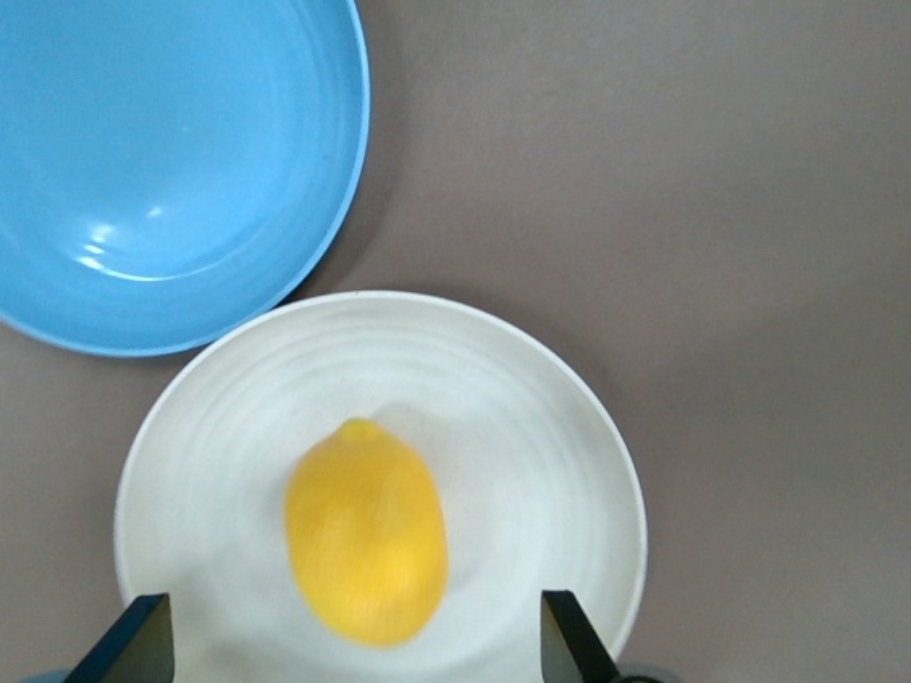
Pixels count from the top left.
1. Give your best guess for how wide the lemon is.
A: 200 millimetres
B: 59 millimetres
C: 370 millimetres
D: 108 millimetres
B
2. Could you tell me how long the lemon is in the real world?
A: 82 millimetres
B: 19 millimetres
C: 39 millimetres
D: 173 millimetres
A
